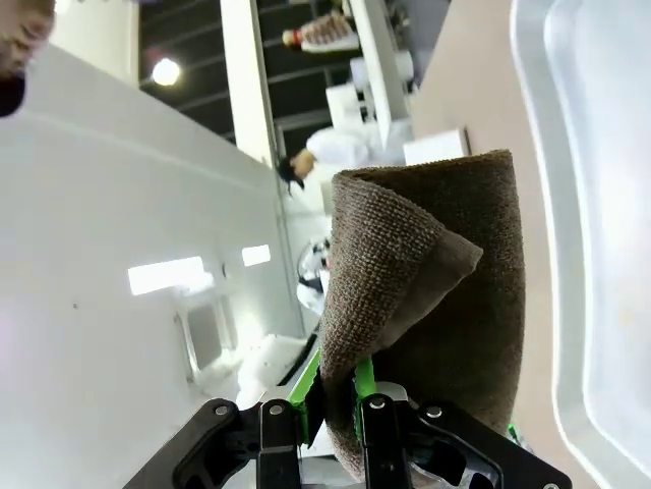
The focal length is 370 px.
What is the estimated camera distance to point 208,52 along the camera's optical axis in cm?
506.1

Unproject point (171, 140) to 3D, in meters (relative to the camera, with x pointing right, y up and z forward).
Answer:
(-1.379, 1.000, 3.033)

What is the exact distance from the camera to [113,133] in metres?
2.228

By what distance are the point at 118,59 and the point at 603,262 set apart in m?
5.652

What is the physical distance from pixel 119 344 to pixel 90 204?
887mm

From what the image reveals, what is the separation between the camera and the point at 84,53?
342.0cm

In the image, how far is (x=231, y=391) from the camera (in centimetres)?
327.2

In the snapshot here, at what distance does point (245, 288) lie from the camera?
410.9 cm

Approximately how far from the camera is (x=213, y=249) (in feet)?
11.543

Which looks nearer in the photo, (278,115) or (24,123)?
(24,123)

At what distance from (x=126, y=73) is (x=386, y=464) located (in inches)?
224.86

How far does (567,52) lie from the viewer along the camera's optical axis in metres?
0.199

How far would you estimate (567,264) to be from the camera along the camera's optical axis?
244 mm

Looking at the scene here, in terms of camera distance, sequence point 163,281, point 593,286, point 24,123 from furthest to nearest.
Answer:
point 163,281 > point 24,123 > point 593,286

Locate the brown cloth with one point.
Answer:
(437,295)

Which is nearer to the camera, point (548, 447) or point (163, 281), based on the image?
point (548, 447)

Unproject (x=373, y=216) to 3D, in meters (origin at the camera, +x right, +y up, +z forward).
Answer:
(0.015, 0.011, 0.117)

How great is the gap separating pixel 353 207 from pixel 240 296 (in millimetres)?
3978
